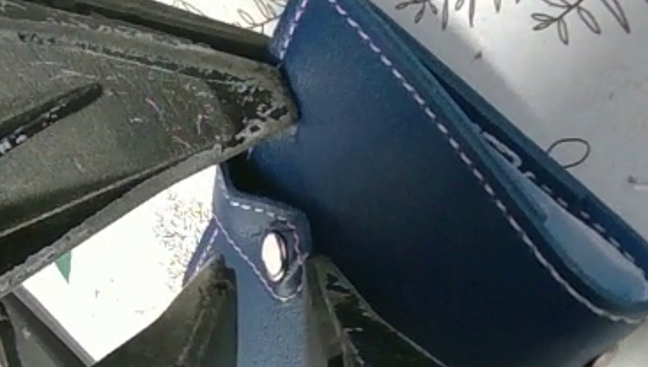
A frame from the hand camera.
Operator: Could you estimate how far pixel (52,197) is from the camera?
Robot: 14.2 centimetres.
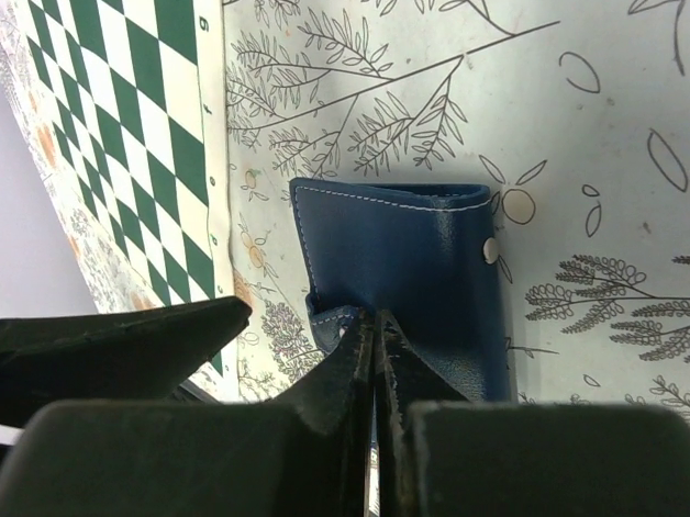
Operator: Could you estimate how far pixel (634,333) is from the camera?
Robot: 10.3 centimetres.
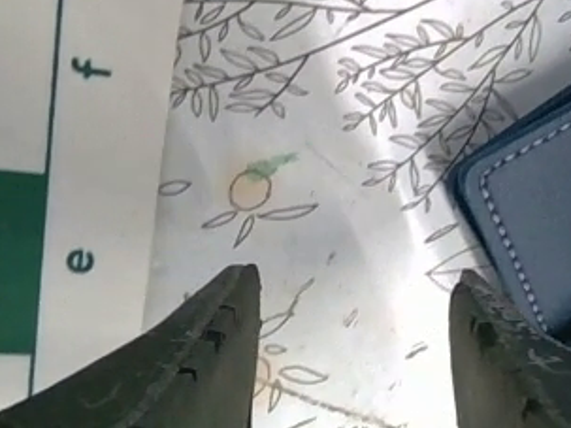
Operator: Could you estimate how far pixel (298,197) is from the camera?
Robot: 16.2 centimetres.
